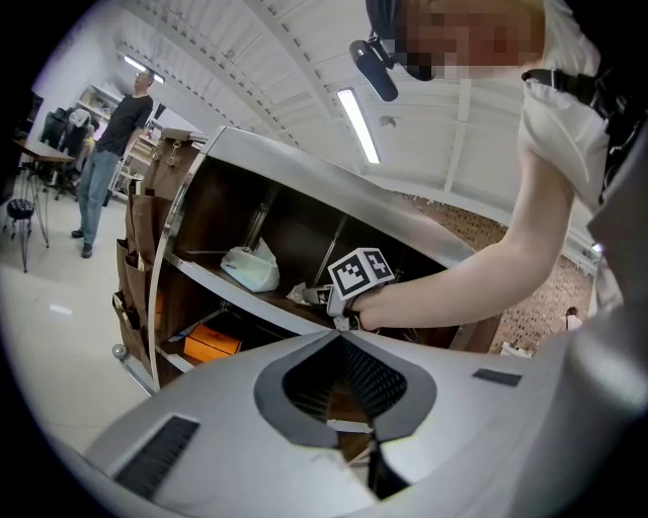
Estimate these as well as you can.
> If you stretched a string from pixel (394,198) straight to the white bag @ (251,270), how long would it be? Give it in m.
~0.353 m
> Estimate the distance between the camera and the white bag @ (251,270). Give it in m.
~0.348 m
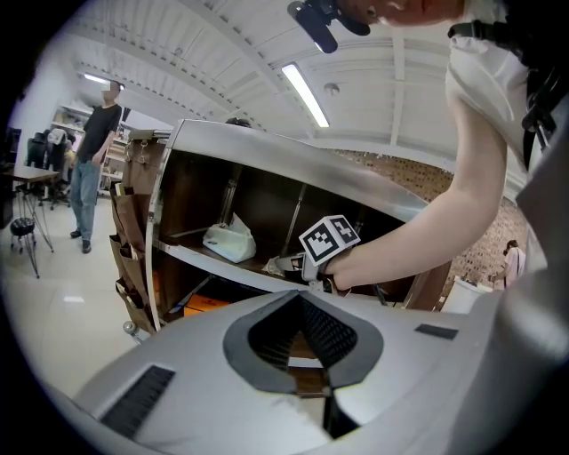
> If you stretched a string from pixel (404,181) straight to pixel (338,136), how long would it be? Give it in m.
~1.515 m
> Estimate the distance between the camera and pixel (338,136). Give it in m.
~2.320 m
